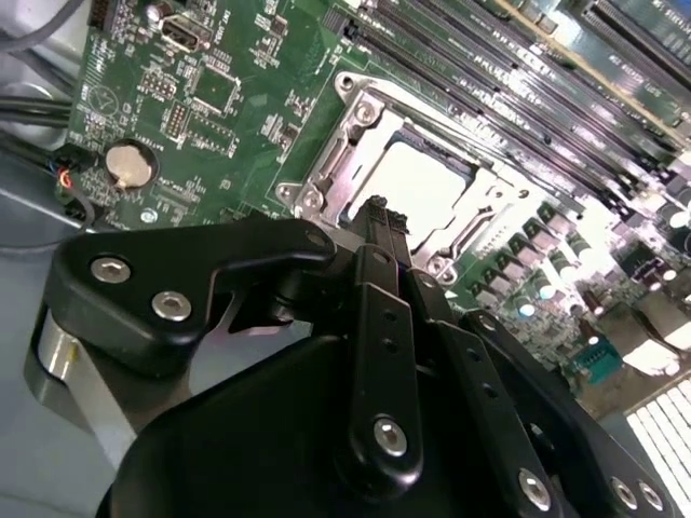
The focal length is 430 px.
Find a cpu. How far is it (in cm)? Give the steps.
Pixel: (416, 183)
Edge pixels: (370, 176), (451, 218)
Size in pixels = sqrt((451 - 370)**2 + (218 - 176)**2) = 91 px
Actual size ~ 4.2 cm
Distance = focal length * actual size / size in pixels = 430 * 4.2 / 91 = 19.8 cm
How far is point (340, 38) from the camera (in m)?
0.162
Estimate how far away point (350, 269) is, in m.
0.117
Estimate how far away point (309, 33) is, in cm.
16.2
